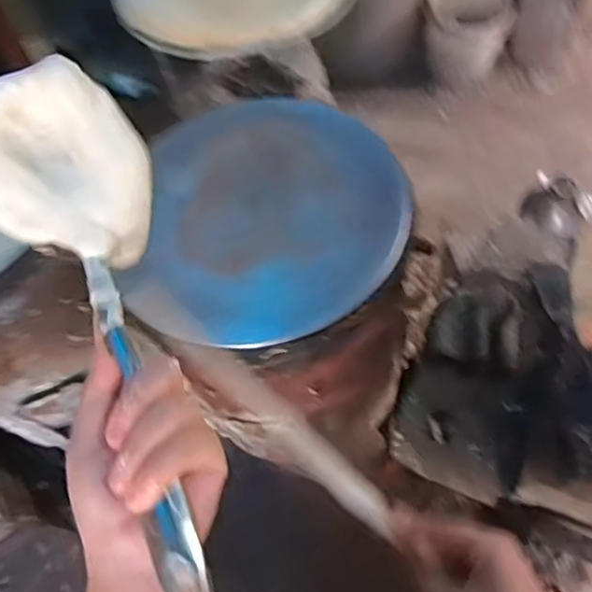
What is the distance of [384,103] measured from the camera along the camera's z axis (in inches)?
80.41

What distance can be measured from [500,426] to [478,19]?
1.586 metres

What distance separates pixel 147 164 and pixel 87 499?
0.219 m

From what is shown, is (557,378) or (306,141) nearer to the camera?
(557,378)

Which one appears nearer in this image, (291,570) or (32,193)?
(32,193)

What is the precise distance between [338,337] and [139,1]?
63.6 cm

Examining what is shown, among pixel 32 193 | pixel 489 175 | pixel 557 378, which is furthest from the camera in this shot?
pixel 489 175

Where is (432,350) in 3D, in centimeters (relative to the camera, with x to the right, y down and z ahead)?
(16.9, 6.7, 74.0)

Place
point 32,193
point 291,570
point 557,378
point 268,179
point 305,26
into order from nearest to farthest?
point 32,193 → point 557,378 → point 268,179 → point 305,26 → point 291,570

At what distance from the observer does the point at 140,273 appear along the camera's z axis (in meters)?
0.688

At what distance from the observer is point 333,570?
1338mm

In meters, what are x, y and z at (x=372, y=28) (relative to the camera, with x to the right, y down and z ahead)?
(0.232, -0.815, 1.799)

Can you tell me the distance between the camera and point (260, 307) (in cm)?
69.0

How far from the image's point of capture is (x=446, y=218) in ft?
5.736

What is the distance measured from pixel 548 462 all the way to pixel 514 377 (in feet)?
0.349

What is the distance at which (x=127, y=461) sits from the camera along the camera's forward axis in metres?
0.303

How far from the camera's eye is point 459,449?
2.289 ft

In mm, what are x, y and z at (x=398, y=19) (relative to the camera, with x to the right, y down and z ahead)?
(315, -852, 1811)

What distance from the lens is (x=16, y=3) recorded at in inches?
81.18

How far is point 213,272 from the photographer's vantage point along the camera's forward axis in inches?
27.75

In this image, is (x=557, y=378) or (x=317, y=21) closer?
(x=557, y=378)

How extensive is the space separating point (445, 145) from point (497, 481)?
4.824 feet

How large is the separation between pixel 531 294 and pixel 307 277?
11.67 inches
